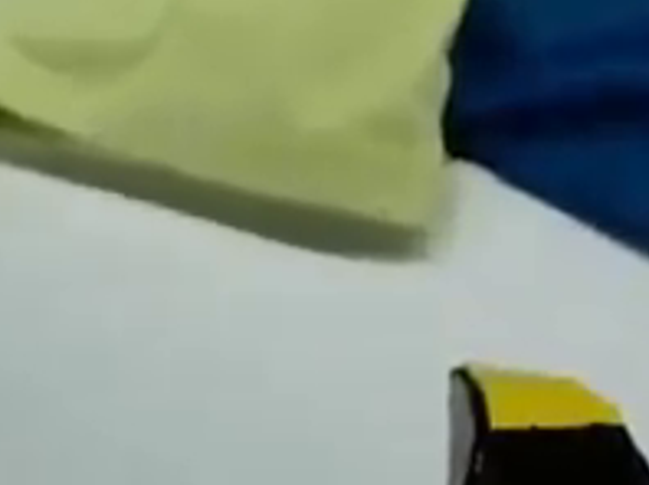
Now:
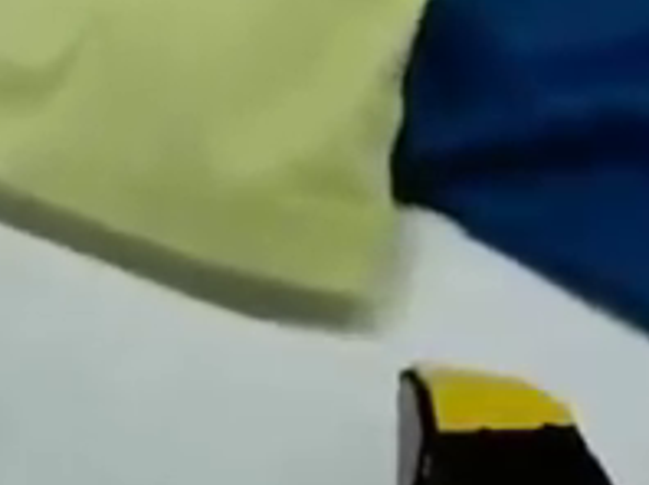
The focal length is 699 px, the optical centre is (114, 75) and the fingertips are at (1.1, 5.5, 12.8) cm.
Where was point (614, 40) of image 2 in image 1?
[627, 29]
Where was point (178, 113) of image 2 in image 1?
[258, 79]
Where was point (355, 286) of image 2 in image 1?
[415, 221]
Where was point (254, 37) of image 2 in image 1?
[321, 18]
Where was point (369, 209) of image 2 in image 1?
[426, 160]
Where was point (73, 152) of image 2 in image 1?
[160, 114]
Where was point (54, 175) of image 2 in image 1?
[140, 134]
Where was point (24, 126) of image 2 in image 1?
[110, 93]
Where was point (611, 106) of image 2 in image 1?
[629, 81]
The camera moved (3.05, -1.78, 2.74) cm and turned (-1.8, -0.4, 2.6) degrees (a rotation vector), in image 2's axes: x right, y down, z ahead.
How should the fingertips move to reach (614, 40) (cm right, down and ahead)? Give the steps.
Same point in image 1: (627, 29)
Lens distortion: too large to triangulate
Depth ≈ 14.4 cm
Right of the camera ≈ 12.7 cm
Down from the camera ≈ -0.9 cm
From the fingertips = (right, down, depth) - fingertips = (12.7, -0.9, 14.4) - (1.1, 5.5, 12.8) = (11.6, -6.4, 1.6) cm
Would the fingertips close on that exact spot? no
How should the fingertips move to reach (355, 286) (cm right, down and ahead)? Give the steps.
Same point in image 1: (415, 221)
Lens distortion: large, but it mostly cancels out here
Corrected for the turn = (415, 221) rotated by (1.8, 0.4, -2.6) degrees = (425, 185)
Shift in y = 185 - 286 = -101 px
Pixels from centre = 185 - 75 = 110 px
Depth = (focal length × move down - pixels from centre × move ahead) / shift = (699 × (-1.78) - 110 × 2.74) / (-101) = (-1244.22 - 301.4) / (-101) = -1545.62 / (-101) = 15.3 cm
Right of the camera ≈ 5.7 cm
Down from the camera ≈ 5.0 cm
From the fingertips = (right, down, depth) - fingertips = (5.7, 5.0, 15.3) - (1.1, 5.5, 12.8) = (4.6, -0.5, 2.5) cm
Would the fingertips close on that exact spot? no
